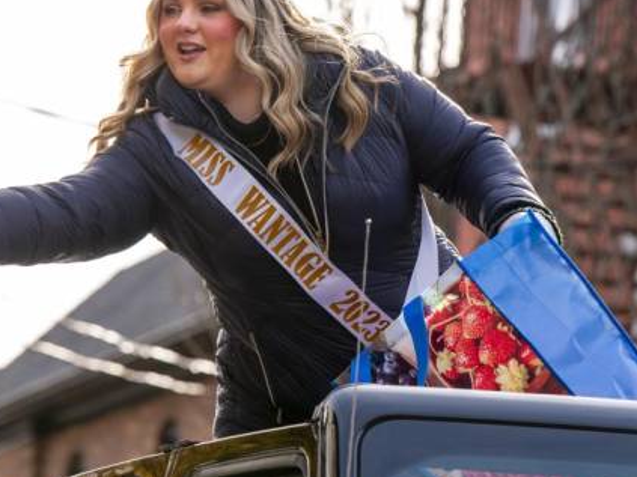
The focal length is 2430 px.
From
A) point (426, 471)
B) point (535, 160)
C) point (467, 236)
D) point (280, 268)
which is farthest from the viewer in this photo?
point (467, 236)

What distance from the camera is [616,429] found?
4182 mm

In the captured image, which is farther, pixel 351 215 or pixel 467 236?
pixel 467 236

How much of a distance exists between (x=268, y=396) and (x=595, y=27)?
13.4m

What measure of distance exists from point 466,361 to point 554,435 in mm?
625

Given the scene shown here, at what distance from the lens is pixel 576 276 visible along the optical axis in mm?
4825

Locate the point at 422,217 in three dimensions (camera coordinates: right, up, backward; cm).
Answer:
(24, 5, -554)

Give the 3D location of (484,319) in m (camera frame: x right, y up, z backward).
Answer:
(0.33, -0.16, -4.78)

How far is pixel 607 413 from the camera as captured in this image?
165 inches

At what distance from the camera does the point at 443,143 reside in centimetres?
549

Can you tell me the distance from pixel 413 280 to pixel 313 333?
25 centimetres

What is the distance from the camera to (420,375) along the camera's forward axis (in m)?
4.78

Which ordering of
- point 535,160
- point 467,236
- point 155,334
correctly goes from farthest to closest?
point 155,334, point 467,236, point 535,160

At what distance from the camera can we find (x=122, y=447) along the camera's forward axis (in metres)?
32.6

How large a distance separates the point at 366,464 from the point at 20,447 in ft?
112

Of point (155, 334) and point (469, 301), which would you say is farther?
point (155, 334)

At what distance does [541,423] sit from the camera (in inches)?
164

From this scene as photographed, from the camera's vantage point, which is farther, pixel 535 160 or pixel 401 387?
pixel 535 160

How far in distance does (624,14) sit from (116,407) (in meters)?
16.2

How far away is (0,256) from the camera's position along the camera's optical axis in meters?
5.21

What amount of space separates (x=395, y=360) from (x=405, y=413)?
2.50 ft

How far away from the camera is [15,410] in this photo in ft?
119

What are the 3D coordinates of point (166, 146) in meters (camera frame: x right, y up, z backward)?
(-0.34, 0.21, -5.50)
